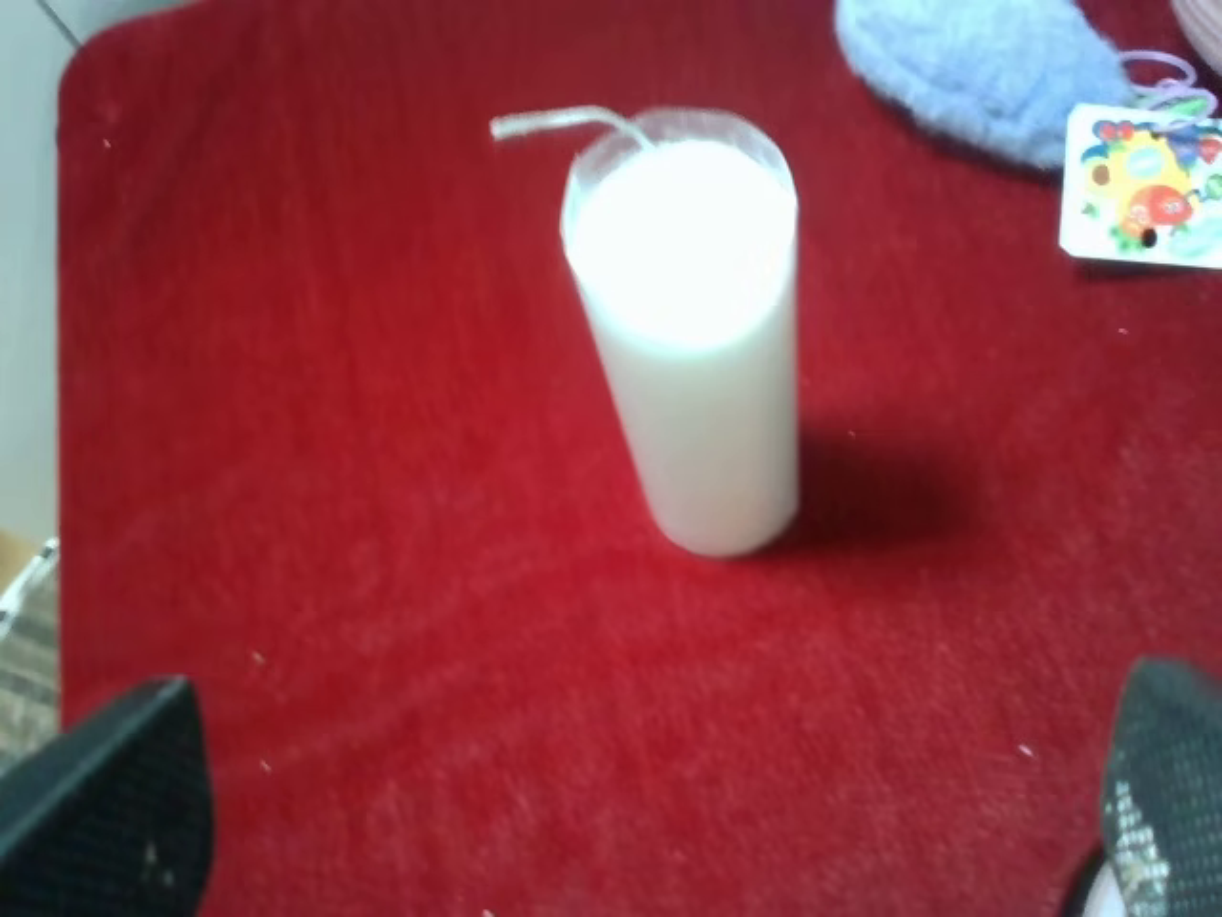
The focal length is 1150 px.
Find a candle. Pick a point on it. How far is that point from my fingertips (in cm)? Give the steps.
Where the fingertips would meet: at (653, 747), depth ≈ 12.4 cm
Candle: at (680, 220), depth ≈ 23.9 cm
Forward = object depth − fingertip depth = 23.9 − 12.4 = 11.5 cm
Right of the fingertips ≈ 0.9 cm
Down from the fingertips ≈ -8.1 cm
Distance = √(forward² + right² + down²) = √(11.5² + 0.9² + (-8.1)²) = 14.1 cm
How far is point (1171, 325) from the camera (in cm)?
37.4
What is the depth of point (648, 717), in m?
0.353
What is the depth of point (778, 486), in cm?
33.2
